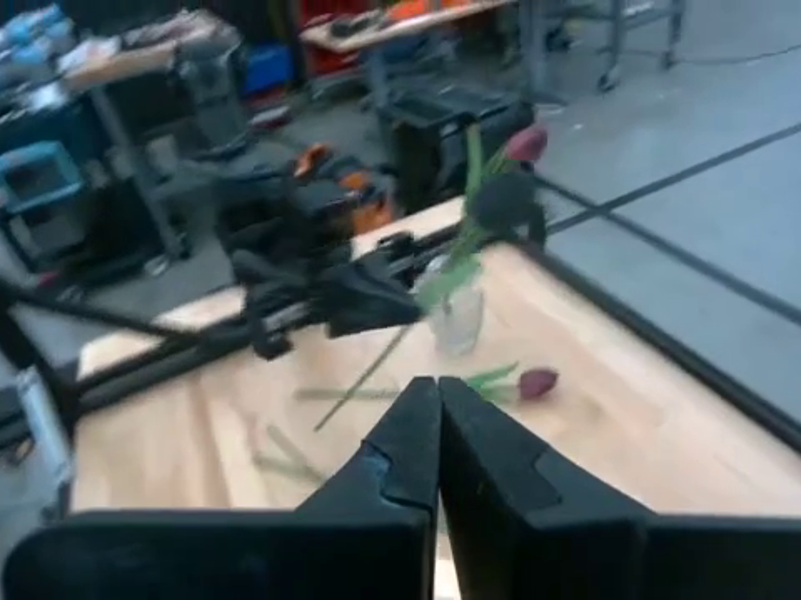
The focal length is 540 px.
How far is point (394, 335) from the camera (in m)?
0.788
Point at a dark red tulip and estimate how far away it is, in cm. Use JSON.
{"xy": [526, 147], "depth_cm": 50.4}
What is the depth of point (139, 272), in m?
2.839
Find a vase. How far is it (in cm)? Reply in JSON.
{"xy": [456, 317], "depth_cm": 70.3}
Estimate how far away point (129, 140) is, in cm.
255.9
